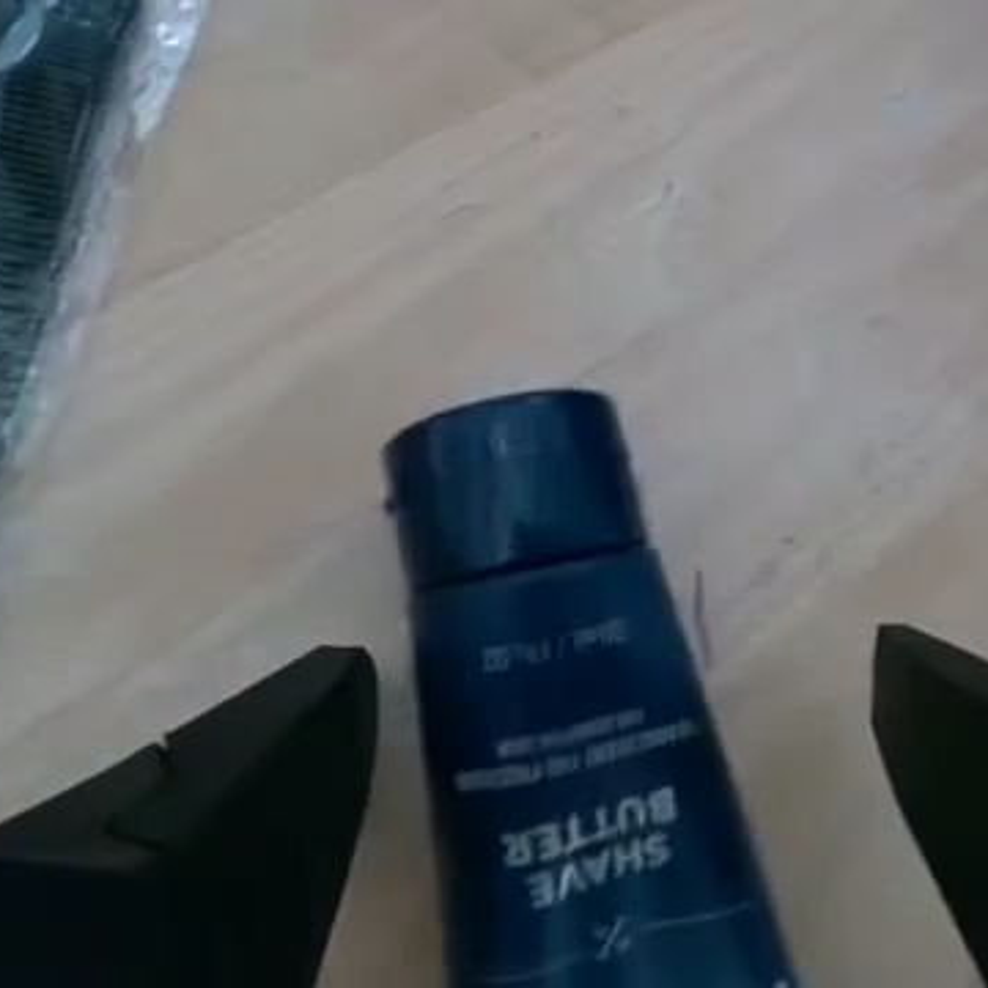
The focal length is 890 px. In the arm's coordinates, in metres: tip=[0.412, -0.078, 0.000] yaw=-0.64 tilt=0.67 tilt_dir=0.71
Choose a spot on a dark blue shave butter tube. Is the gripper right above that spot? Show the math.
Dark blue shave butter tube: at (544, 684)
Spot straight below the gripper: (619, 659)
Offset right in the picture ~ -0.012 m
Offset up in the picture ~ -0.005 m
Picture right, in the arm's axes = (cos(yaw), sin(yaw)) = (cos(-0.64), sin(-0.64)) = (0.802, -0.597)
Picture up, in the arm's axes = (-sin(yaw), cos(yaw)) = (0.597, 0.802)
Move = offset right * picture right + offset up * picture up = -0.012 * (0.802, -0.597) + (-0.005) * (0.597, 0.802) = (-0.013, 0.003) m
New position = tip + move = (0.412, -0.078) + (-0.013, 0.003) = (0.399, -0.075) m
Distance to move = sqrt((-0.013)**2 + 0.003**2) = 0.013 m
Lined up (within 0.02 m)? 0.013 < 0.02, so yes
